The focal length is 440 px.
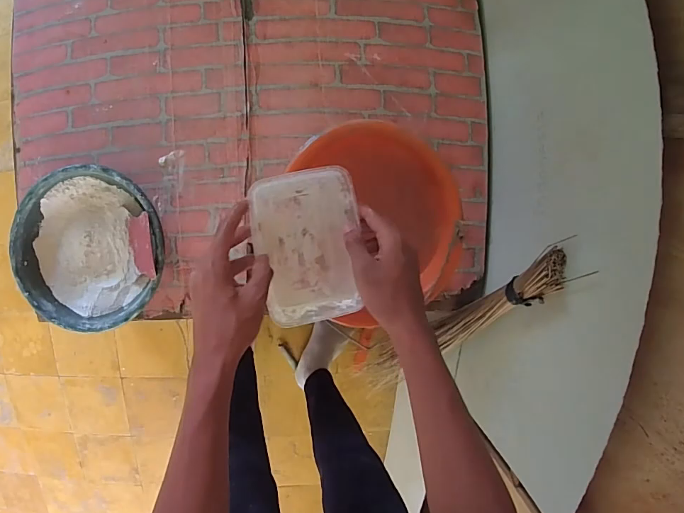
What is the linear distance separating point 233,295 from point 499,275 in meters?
0.51

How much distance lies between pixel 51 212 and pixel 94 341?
588 mm

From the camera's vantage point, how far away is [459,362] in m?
0.86

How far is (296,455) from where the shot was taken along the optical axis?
4.004 ft

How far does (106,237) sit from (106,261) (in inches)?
1.54

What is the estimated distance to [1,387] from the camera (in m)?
0.98

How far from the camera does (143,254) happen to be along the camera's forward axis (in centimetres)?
58.1

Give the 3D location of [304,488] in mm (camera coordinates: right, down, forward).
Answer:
(-99, 738, 1251)

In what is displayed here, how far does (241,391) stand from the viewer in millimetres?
831

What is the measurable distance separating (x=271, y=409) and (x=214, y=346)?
2.873 ft

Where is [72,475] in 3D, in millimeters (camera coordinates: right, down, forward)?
(-866, 712, 1092)

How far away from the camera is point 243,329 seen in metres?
0.39

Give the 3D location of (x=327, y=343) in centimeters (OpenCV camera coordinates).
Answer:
(-3.6, 22.0, 109.6)

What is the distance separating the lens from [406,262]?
46.0 centimetres

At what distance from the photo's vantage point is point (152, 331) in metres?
1.09

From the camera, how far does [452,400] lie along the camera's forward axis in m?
0.40
